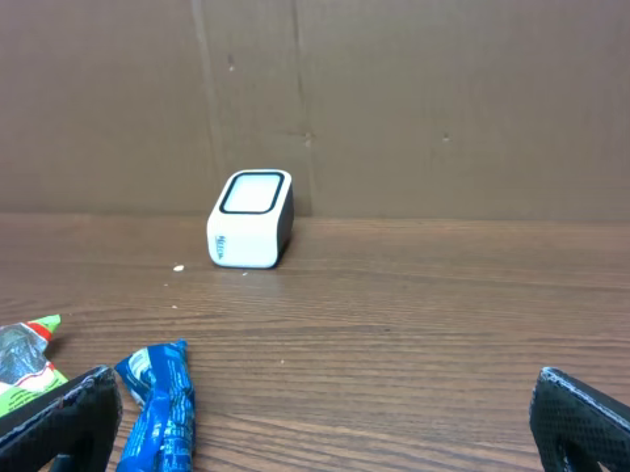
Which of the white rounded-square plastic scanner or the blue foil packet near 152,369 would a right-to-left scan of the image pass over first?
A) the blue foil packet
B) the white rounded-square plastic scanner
B
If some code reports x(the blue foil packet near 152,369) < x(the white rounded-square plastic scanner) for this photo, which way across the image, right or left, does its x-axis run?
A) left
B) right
B
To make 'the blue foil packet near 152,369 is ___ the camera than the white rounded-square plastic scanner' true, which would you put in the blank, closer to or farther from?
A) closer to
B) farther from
A
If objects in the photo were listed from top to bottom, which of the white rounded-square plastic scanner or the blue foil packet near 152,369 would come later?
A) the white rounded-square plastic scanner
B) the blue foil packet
B
